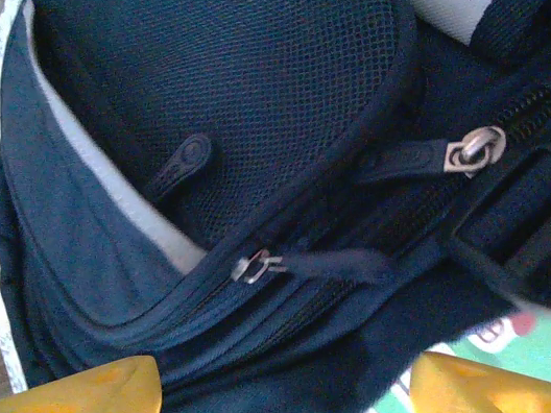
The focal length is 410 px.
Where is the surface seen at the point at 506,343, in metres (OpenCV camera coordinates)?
(0.099, 0.059, 0.170)

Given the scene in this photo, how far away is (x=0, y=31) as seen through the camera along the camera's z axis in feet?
1.687

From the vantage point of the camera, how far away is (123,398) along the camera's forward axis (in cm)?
7.4

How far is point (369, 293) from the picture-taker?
13.1cm

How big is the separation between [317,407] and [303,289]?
4.0cm

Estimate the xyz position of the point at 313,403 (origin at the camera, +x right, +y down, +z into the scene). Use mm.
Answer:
(13, 66, 134)

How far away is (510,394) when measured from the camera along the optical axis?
0.230ft

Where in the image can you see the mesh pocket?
(257, 93)

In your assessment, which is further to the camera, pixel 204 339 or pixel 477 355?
pixel 477 355

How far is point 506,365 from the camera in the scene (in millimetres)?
171

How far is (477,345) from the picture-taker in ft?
0.583

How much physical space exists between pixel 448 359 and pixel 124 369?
0.219 ft

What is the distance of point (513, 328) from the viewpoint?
0.549 feet

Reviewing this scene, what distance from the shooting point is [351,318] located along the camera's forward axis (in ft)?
0.441

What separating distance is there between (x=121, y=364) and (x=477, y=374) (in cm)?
7.1

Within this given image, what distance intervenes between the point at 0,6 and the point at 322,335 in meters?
0.633
